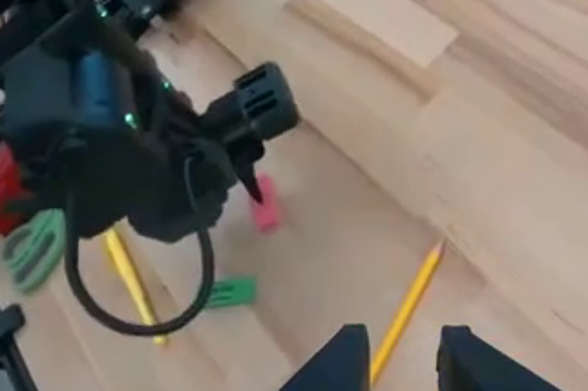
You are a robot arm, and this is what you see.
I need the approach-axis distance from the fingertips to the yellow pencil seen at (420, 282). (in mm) around 281 mm
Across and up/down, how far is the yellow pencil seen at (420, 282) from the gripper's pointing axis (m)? right: 0.036 m; down: 0.111 m
